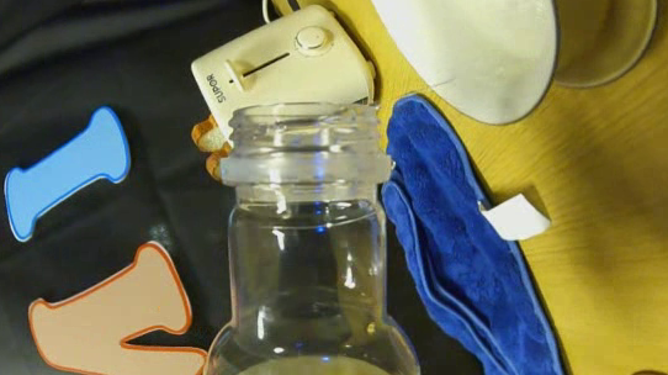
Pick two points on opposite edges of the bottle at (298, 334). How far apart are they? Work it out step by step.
True span ~ 4.9 cm
Edges: (218, 334), (402, 334)
Apparent span = 402 - 218 = 184 px
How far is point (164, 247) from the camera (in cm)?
51.3
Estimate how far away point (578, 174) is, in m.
0.150
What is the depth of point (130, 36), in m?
0.456
